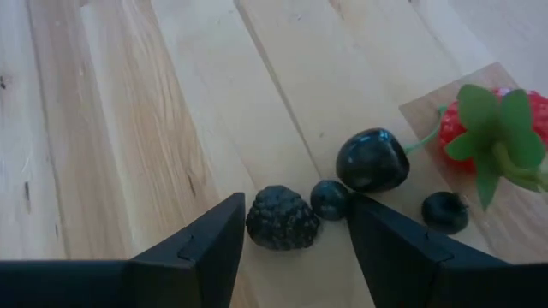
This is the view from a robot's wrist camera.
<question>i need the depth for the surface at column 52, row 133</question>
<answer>5.8 in.</answer>
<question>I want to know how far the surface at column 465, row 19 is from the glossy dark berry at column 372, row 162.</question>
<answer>3.4 in.</answer>
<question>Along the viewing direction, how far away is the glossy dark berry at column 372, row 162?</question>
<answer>3.8 in.</answer>
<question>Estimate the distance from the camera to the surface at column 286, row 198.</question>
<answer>4.0 in.</answer>
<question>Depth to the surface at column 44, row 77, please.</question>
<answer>6.3 in.</answer>
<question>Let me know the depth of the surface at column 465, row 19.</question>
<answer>4.9 in.</answer>
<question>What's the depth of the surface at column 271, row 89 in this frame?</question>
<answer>5.2 in.</answer>
